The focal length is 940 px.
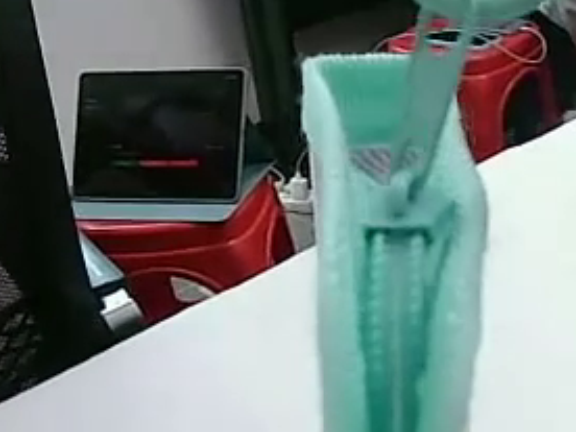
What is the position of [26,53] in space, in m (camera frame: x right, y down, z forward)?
(-0.145, -0.090, 0.577)

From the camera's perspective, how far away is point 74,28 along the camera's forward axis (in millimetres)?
2181

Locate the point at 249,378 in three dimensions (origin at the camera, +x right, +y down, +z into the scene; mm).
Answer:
(-18, 76, 440)

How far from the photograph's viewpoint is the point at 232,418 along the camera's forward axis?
0.42m

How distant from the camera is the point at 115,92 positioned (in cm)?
140.9

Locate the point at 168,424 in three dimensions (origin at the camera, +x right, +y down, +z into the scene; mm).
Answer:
(-53, 93, 423)

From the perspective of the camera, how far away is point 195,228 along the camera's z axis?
1272 millimetres

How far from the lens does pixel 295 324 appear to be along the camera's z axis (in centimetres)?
47.2

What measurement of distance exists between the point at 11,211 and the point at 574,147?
1.152 ft

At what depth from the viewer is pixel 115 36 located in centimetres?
223.7

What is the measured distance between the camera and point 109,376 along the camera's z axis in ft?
1.52

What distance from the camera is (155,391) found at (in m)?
0.45

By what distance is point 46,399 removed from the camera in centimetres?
45.5
